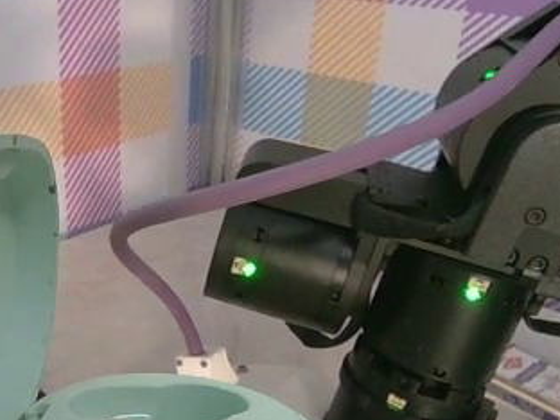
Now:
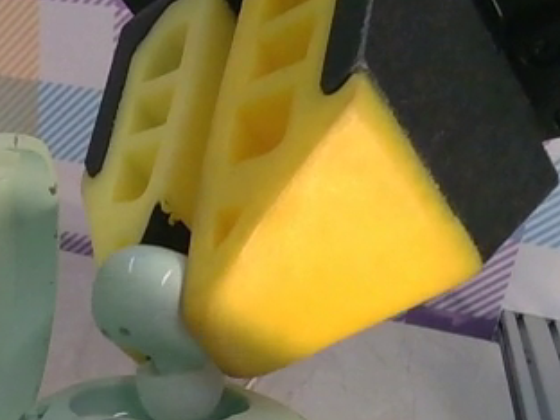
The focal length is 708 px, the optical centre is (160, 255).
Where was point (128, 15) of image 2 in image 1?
[479, 19]
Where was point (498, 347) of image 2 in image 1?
out of view
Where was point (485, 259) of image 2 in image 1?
moved
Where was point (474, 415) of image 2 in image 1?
out of view
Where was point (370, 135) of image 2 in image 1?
out of view
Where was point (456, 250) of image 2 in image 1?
out of view
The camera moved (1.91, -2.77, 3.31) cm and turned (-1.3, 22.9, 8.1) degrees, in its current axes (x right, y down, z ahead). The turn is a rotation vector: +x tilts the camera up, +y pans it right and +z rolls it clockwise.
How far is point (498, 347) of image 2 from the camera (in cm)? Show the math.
Match in image 1: out of view, so can't triangulate
Estimated depth: about 65.1 cm
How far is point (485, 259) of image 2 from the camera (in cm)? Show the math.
Match in image 1: it moved, so can't triangulate
Estimated depth: about 9.4 cm
